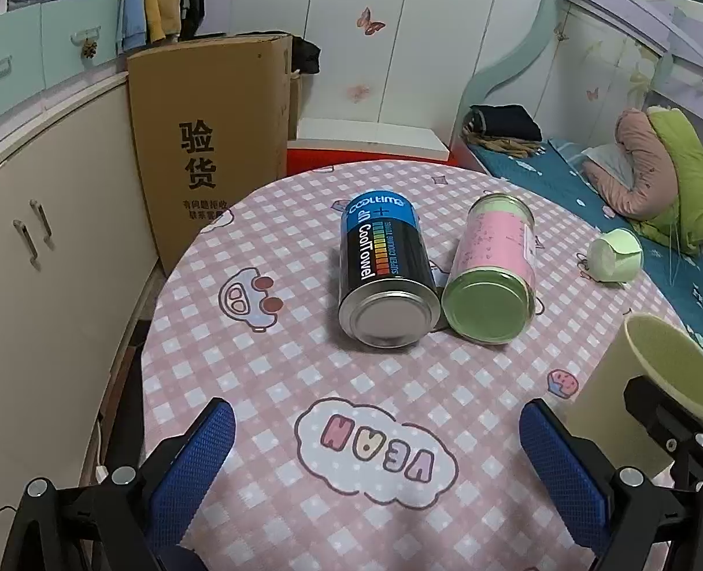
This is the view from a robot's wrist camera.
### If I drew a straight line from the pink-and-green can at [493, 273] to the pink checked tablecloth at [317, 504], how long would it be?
Around 0.179 m, point to point.

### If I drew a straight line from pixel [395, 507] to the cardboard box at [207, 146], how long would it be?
Around 1.037 m, point to point.

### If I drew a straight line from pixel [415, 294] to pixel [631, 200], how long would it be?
Around 1.487 m, point to point.

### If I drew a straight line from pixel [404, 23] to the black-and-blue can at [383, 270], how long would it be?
Around 1.596 m, point to point.

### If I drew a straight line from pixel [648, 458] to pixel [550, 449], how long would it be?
Around 0.094 m, point to point.

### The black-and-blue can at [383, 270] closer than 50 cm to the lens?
Yep.

